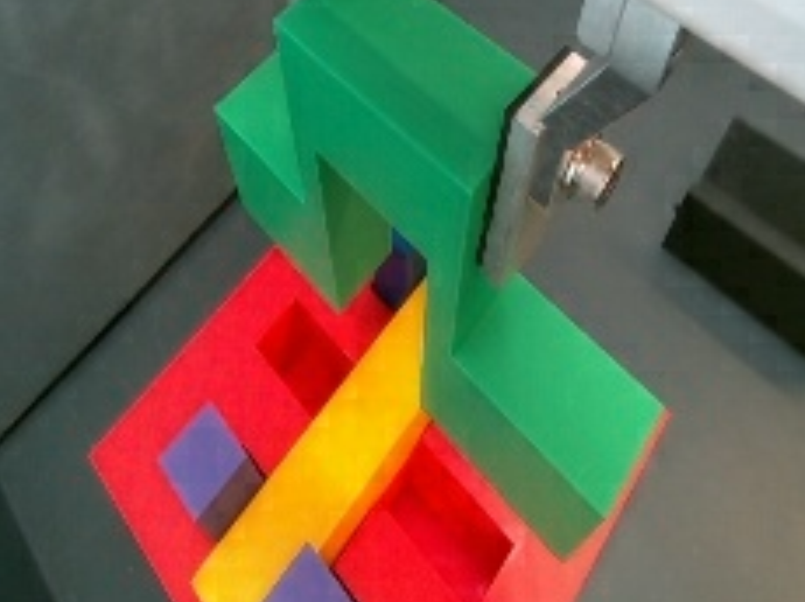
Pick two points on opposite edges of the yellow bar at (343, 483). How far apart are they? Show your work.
Real size ~ 4.7 cm
Edge pixels: (294, 448), (374, 505)
Size in pixels = sqrt((374 - 294)**2 + (505 - 448)**2) = 98 px
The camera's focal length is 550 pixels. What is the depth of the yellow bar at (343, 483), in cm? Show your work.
Depth = focal length * real size / size in pixels = 550 * 4.7 / 98 = 26.4 cm
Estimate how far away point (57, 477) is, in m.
0.362
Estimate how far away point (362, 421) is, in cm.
27.8
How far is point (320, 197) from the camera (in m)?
0.176
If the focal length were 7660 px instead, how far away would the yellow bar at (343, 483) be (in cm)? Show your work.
Depth = focal length * real size / size in pixels = 7660 * 4.7 / 98 = 367.4 cm
